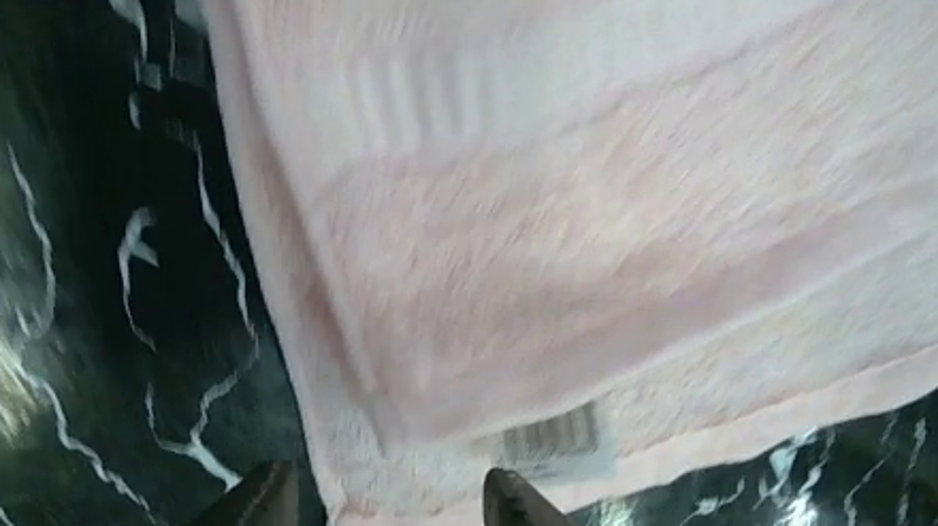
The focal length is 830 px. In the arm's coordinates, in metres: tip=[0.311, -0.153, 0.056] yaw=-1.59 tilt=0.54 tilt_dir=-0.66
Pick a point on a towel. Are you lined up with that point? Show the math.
Towel: pixel (653, 141)
Going straight down, the gripper lands at: (329, 396)
Gap right in the image ≈ 0.075 m
Gap up in the image ≈ 0.051 m
Image right, in the arm's axes = (cos(yaw), sin(yaw)) = (cos(-1.59), sin(-1.59)) = (-0.019, -1.000)
Image up, in the arm's axes = (-sin(yaw), cos(yaw)) = (1.000, -0.019)
Move = gap right × image right + gap up × image up = 0.075 × (-0.019, -1.000) + 0.051 × (1.000, -0.019) = (0.050, -0.076) m
New position = tip + move = (0.311, -0.153) + (0.050, -0.076) = (0.361, -0.229) m
Distance to move = √(0.050² + (-0.076)²) = 0.091 m
Lined up (within 0.02 m)? 0.091 ≥ 0.02, so no
